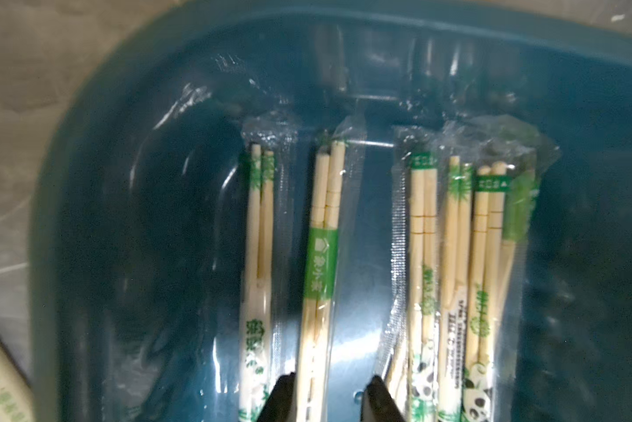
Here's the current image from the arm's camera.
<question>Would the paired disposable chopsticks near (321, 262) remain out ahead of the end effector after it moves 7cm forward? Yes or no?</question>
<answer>No</answer>
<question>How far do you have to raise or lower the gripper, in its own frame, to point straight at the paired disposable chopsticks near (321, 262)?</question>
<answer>Up 2.4cm</answer>
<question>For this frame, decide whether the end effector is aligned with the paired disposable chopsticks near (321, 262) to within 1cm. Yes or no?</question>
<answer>No</answer>
